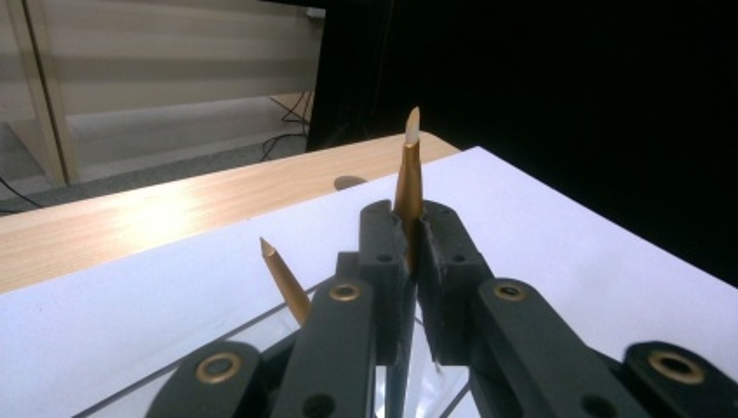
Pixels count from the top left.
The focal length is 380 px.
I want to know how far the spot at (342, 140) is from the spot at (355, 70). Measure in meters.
About 0.286 meters
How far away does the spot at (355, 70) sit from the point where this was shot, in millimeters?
About 1374 millimeters
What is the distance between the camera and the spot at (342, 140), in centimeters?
About 153.9 centimeters
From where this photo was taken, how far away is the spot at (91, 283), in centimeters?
About 22.7 centimeters
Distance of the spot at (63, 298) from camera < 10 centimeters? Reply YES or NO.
NO
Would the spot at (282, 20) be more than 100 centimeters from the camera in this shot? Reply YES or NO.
YES
